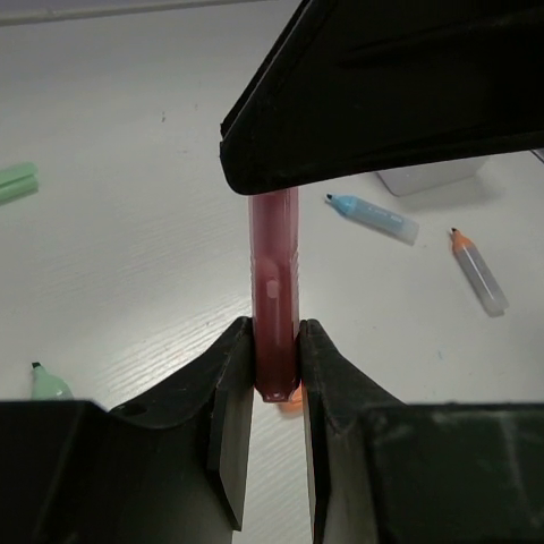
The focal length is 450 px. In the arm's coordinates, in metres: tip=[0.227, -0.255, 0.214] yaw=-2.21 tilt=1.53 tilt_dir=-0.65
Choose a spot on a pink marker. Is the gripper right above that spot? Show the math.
Pink marker: at (273, 210)
Going straight down, the gripper lands at: (278, 326)
Gap right in the image ≈ -0.013 m
Gap up in the image ≈ 0.007 m
Image right, in the arm's axes = (cos(yaw), sin(yaw)) = (cos(-2.21), sin(-2.21)) = (-0.597, -0.803)
Image up, in the arm's axes = (-sin(yaw), cos(yaw)) = (0.803, -0.597)
Move = gap right × image right + gap up × image up = -0.013 × (-0.597, -0.803) + 0.007 × (0.803, -0.597) = (0.013, 0.006) m
Goal = tip + move = (0.227, -0.255) + (0.013, 0.006) = (0.240, -0.249) m
Length of the move = √(0.013² + 0.006²) = 0.014 m
Lined up (within 0.02 m)? 0.014 < 0.02, so yes
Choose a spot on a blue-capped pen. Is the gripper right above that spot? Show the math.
Blue-capped pen: at (354, 209)
Going straight down, the gripper lands at: (278, 326)
Gap right in the image ≈ 0.113 m
Gap up in the image ≈ 0.256 m
Image right, in the arm's axes = (cos(yaw), sin(yaw)) = (cos(-2.21), sin(-2.21)) = (-0.597, -0.803)
Image up, in the arm's axes = (-sin(yaw), cos(yaw)) = (0.803, -0.597)
Move = gap right × image right + gap up × image up = 0.113 × (-0.597, -0.803) + 0.256 × (0.803, -0.597) = (0.138, -0.244) m
Goal = tip + move = (0.227, -0.255) + (0.138, -0.244) = (0.365, -0.499) m
Length of the move = √(0.138² + (-0.244)²) = 0.280 m
Lined up (within 0.02 m)? 0.280 ≥ 0.02, so no
